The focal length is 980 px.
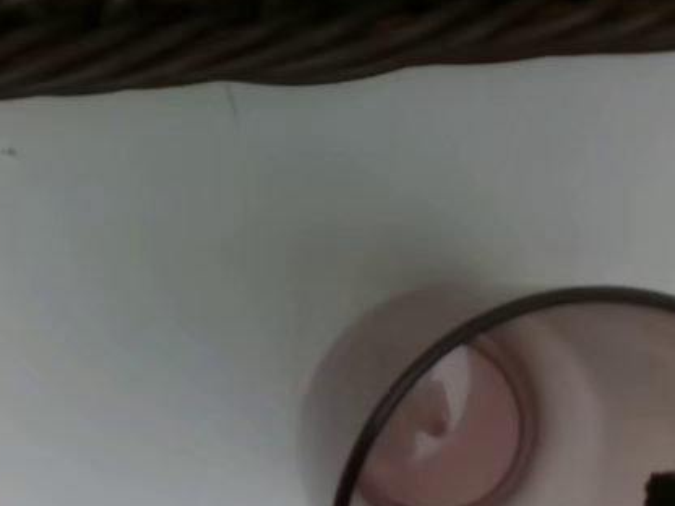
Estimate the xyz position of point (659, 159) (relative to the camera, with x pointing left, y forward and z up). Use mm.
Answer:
(-71, 225, 21)

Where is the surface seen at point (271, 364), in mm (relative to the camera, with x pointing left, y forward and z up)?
(14, 214, -24)

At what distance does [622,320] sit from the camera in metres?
0.223

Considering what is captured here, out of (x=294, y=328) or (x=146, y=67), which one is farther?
(x=294, y=328)

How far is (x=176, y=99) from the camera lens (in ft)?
0.694

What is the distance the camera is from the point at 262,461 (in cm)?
21.3

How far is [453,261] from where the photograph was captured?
21.9 cm

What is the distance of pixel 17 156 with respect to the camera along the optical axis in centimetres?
20.7

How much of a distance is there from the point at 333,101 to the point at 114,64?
10.6 centimetres

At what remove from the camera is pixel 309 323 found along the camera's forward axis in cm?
21.5

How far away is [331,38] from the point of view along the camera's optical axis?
0.373 ft

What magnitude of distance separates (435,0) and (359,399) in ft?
0.386

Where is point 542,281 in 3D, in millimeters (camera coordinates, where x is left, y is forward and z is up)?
(-45, 222, -6)

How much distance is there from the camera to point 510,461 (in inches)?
8.69

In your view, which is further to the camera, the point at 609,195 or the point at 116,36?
the point at 609,195

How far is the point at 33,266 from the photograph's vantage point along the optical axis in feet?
0.680

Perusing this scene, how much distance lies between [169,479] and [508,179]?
3.89 inches

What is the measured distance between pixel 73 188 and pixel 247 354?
51mm

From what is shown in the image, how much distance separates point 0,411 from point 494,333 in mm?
108

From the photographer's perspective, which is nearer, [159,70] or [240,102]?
[159,70]

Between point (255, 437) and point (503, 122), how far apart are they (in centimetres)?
8.8
